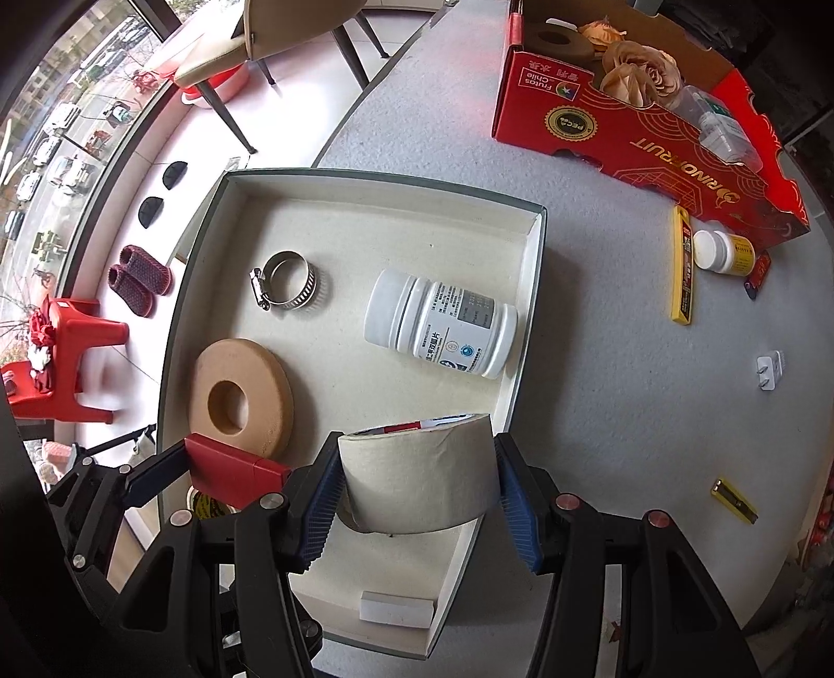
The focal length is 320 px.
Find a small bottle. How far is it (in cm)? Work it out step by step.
Position in the image: (456, 328)
Endpoints: (369, 301), (511, 345)
Size in pixels = √((511 - 369)² + (345 - 301)²) = 149 px
Physical size ≈ 6.5 cm
Distance from the camera = focal length · physical size / size in pixels = 320 · 6.5 / 149 = 14.0 cm
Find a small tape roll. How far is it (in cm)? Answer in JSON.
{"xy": [432, 479], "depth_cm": 8.1}
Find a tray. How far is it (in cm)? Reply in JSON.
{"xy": [354, 225], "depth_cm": 18.0}
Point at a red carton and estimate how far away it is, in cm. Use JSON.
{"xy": [548, 109], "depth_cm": 13.8}
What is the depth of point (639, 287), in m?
0.177
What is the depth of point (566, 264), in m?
0.179
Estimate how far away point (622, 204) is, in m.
0.180
